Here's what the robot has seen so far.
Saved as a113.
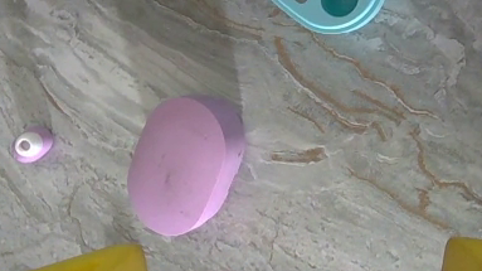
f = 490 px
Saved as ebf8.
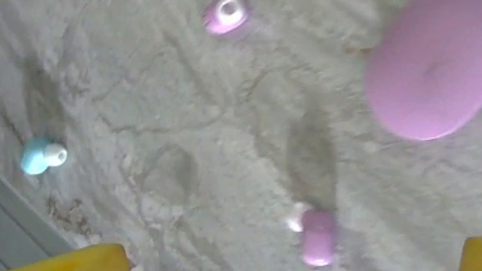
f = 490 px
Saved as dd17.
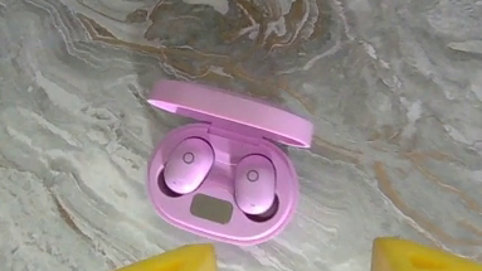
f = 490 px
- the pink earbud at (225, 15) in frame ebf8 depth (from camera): 210 mm
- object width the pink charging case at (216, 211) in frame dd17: 56 mm
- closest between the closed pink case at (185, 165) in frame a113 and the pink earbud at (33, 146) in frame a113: The closed pink case
